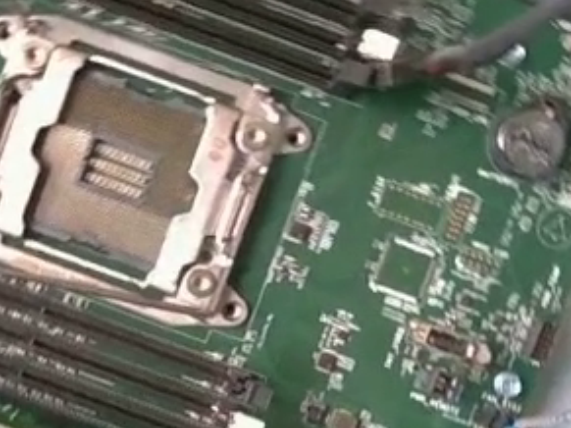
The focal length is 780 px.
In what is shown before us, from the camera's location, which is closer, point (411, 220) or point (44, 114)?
point (44, 114)

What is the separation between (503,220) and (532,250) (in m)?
0.013

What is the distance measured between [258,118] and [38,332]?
0.304 feet

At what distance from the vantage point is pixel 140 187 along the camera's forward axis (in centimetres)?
23.2

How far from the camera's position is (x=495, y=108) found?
251 millimetres

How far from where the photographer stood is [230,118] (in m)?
0.233

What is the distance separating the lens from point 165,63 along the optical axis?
236mm

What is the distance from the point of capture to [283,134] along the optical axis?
24.0cm

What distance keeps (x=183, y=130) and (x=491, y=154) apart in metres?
0.094

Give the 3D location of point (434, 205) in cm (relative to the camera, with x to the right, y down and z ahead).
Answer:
(4.5, -0.2, 24.7)

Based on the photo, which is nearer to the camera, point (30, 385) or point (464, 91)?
point (30, 385)

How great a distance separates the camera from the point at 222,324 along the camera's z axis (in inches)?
9.27

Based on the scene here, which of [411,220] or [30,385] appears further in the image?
[411,220]

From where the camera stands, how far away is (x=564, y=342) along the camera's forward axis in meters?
0.260

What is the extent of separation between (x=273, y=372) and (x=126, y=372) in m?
0.045

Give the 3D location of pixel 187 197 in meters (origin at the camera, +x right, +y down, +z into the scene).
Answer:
(-0.030, -0.005, 0.233)

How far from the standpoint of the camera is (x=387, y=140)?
0.246 meters

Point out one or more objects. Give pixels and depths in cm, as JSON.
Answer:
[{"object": "green motherboard", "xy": [409, 246], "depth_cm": 24.6}, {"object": "processor socket", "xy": [114, 171], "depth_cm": 23.2}]
